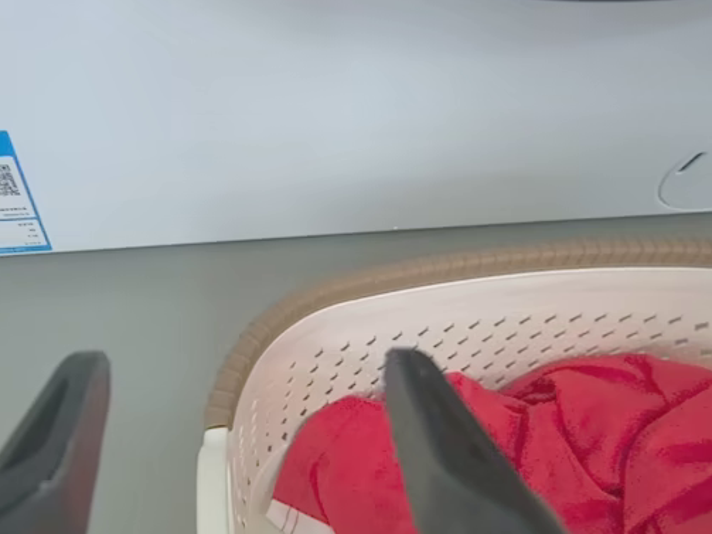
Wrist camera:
[INFO] nearest to cam (the spot at <314, 276>|the spot at <702, 526>): The spot at <702, 526>.
[INFO] depth at the spot at <222, 513>: 22.7 centimetres.
[INFO] depth of the spot at <547, 529>: 7.2 centimetres.
[INFO] range to the spot at <132, 512>: 35.6 centimetres.
[INFO] distance from the spot at <314, 276> to the spot at <547, 529>: 36.0 centimetres.
